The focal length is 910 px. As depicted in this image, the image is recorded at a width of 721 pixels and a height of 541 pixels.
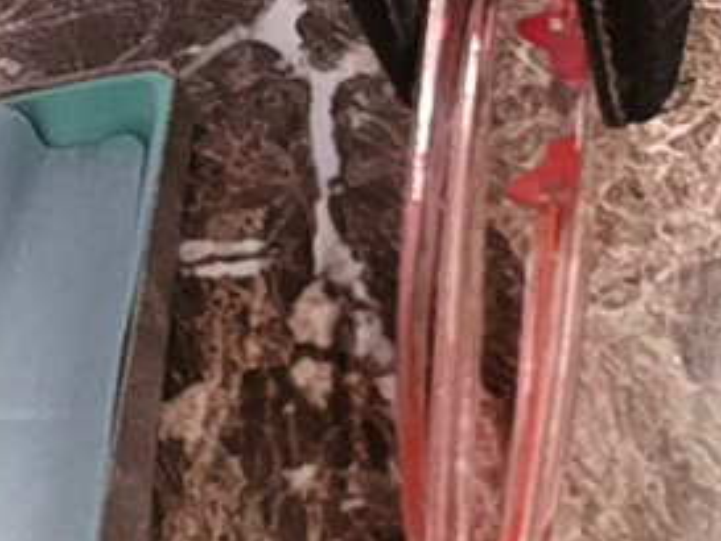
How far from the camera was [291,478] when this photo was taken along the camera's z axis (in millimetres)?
170

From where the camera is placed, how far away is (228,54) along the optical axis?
225 millimetres

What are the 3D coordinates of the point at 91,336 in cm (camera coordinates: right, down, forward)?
(-5.8, 1.4, 19.0)

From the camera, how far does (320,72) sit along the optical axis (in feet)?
0.706

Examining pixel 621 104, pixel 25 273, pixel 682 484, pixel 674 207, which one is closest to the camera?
pixel 621 104

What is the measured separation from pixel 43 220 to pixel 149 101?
3.8cm

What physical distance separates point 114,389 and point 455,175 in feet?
0.302

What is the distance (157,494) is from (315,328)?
47mm

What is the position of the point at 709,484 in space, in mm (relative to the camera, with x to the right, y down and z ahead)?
(62, 39, 152)

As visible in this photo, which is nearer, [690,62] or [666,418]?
[666,418]

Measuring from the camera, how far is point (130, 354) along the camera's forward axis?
17.1cm

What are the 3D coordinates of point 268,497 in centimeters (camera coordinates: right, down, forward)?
(-1.8, 4.3, 17.0)

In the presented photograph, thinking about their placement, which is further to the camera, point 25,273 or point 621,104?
point 25,273

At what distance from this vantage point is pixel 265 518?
168 mm

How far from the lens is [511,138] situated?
19.0 centimetres

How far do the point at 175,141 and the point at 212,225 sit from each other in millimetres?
21

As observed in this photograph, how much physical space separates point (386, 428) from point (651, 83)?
9.7 cm

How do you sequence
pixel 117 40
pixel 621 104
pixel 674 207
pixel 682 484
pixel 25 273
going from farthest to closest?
pixel 117 40, pixel 25 273, pixel 674 207, pixel 682 484, pixel 621 104

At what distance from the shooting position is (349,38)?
0.717 ft

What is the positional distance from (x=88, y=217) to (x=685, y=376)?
0.135 m

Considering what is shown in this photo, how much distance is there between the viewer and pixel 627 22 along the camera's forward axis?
3.44 inches

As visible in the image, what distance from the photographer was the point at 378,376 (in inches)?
6.93

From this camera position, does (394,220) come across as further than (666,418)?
Yes
